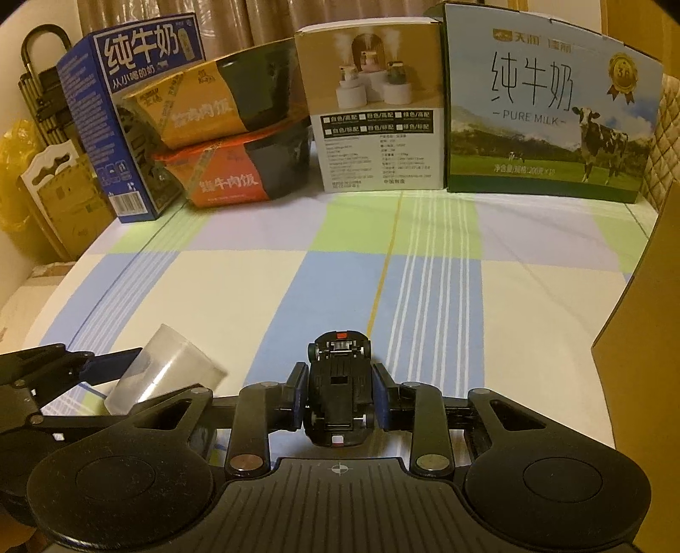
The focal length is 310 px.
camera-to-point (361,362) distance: 0.14 meters
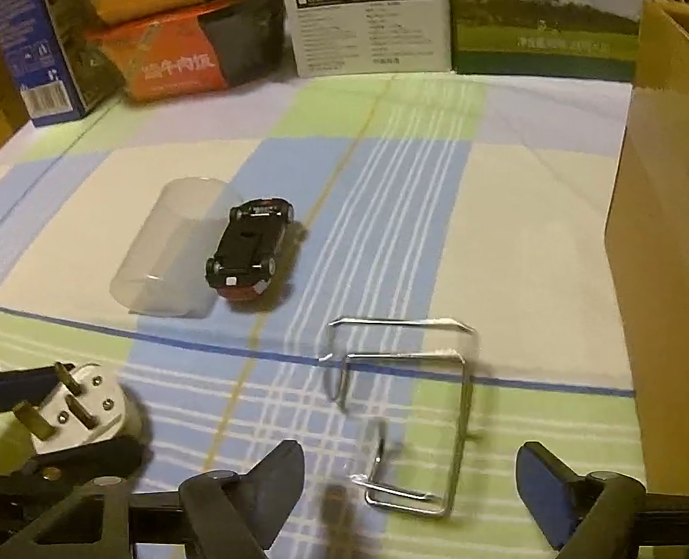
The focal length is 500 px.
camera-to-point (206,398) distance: 0.21 meters
